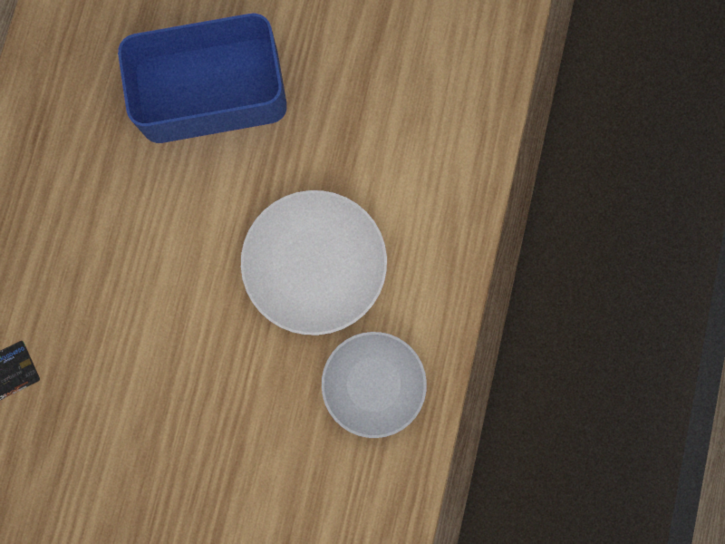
Are the camera and the bin at x=202, y=78 separated by more than 72 cm? True or false? Answer: True
Where along the depth axis is the bowl at x=314, y=262, counting from the camera? I need it in centimeters. Answer: 97.3 cm
What's the distance from my viewpoint to the surface at x=711, y=515? I need it in centimeters. Answer: 180.1 cm
